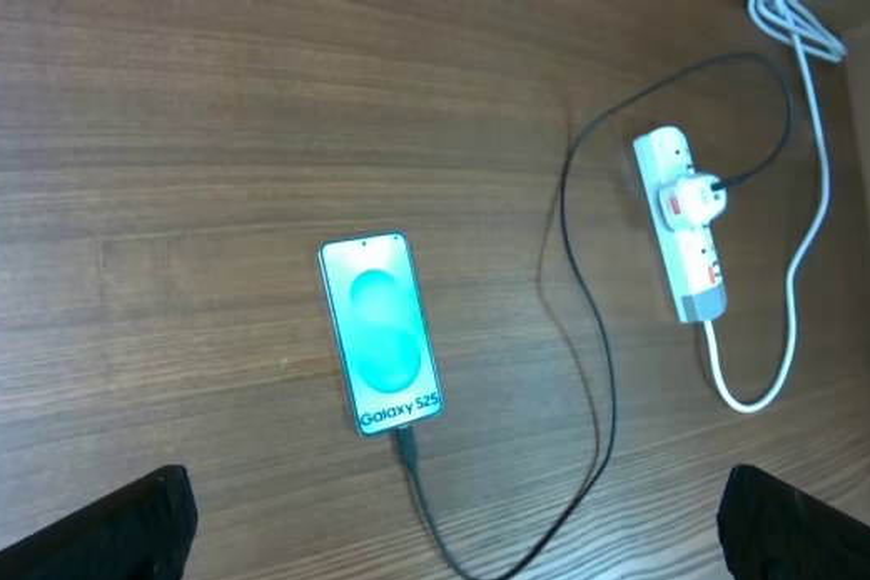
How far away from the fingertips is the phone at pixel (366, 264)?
The gap is 333 millimetres.

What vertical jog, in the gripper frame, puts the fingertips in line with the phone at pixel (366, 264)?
It's 84 millimetres down.

